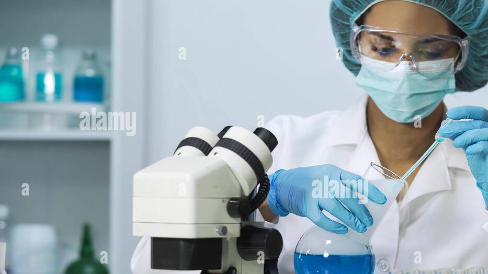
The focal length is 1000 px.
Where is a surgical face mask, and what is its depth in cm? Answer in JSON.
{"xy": [406, 87], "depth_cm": 151.9}
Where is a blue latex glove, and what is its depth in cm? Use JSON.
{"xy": [319, 199], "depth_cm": 129.2}
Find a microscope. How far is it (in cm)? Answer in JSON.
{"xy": [207, 242], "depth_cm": 106.8}
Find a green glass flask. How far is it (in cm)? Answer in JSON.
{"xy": [86, 270], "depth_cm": 211.6}
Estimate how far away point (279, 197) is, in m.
1.373
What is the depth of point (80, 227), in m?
2.213
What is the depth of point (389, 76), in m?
1.519
